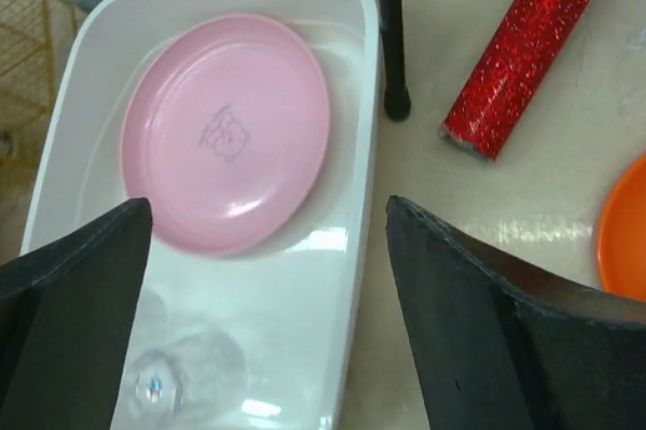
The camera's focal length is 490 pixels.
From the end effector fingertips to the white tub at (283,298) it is 9.2 in.
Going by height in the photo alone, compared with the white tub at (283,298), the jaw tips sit higher.
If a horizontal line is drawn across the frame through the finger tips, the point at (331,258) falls below it.
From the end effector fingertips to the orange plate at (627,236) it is 9.2 in.
